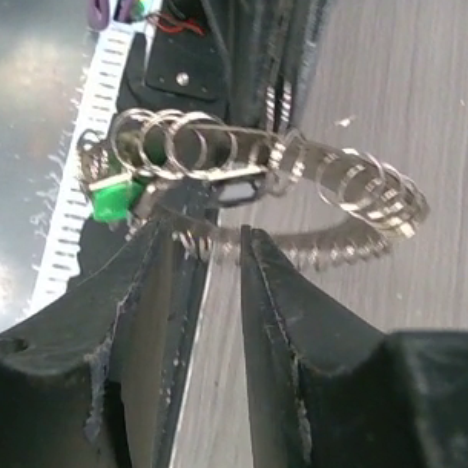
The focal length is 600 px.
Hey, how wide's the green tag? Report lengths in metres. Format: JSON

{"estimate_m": 0.016}

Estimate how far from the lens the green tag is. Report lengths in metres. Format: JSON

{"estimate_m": 0.222}

